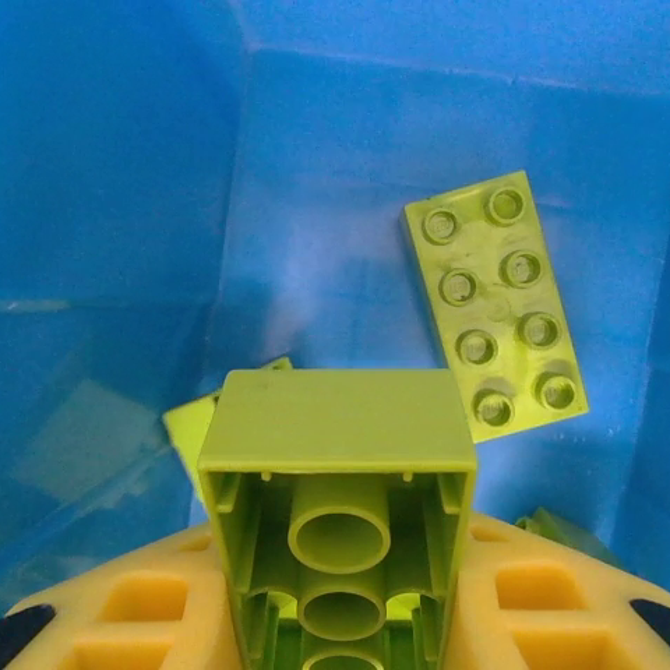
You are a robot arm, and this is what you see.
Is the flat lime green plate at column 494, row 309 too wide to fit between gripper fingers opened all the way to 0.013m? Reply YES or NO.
YES

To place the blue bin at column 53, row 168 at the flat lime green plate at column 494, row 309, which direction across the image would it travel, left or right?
right

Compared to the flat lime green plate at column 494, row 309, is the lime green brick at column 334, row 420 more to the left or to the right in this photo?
left

